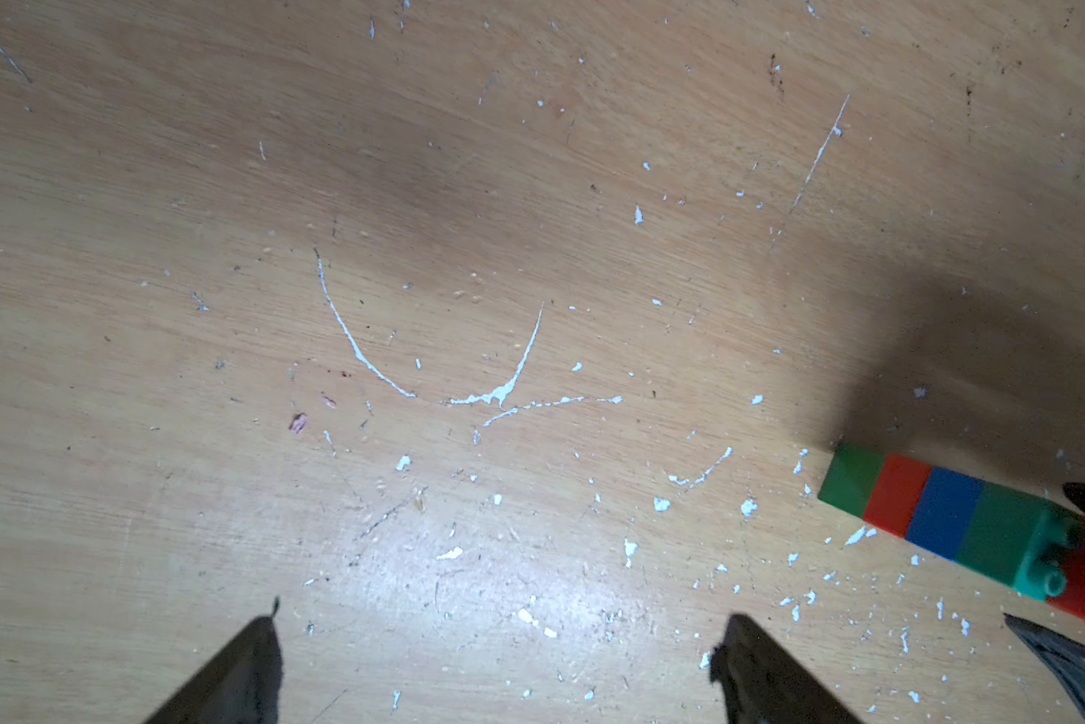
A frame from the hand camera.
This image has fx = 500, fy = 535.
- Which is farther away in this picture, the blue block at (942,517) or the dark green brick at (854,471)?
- The dark green brick
